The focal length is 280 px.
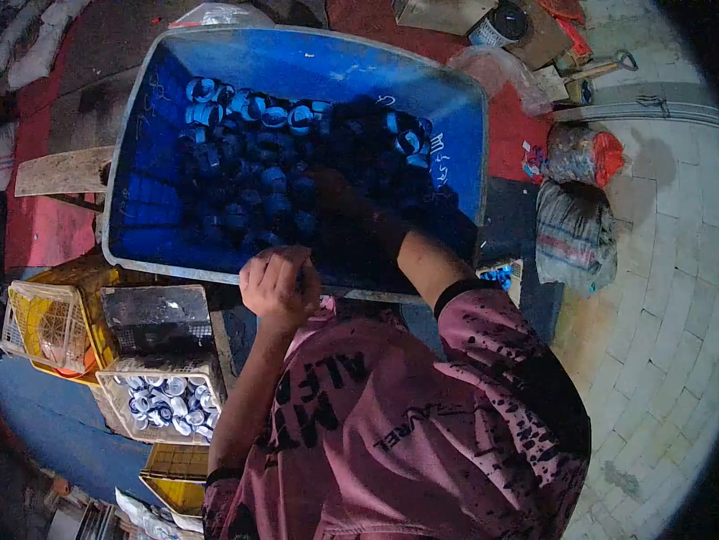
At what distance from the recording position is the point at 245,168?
510 millimetres

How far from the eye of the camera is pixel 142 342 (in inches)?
29.58

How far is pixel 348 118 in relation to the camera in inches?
22.66

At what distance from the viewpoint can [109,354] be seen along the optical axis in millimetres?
701

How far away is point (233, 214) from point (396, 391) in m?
0.454

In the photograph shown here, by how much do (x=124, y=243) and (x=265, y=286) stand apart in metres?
0.329

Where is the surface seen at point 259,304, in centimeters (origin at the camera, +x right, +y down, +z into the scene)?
(-12.6, 4.4, 33.2)

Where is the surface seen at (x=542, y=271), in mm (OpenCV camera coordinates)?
(1228, 6, 1546)

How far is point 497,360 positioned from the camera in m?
0.219

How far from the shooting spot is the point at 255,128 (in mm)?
519

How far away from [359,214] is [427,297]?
0.260 m

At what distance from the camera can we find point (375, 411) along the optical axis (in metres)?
0.229

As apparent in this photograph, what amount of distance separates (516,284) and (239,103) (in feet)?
5.478

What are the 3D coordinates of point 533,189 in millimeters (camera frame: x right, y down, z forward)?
(1187, -530, 1529)

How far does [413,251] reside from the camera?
15.44 inches

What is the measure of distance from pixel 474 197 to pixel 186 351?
0.972 m

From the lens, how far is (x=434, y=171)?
57.8cm
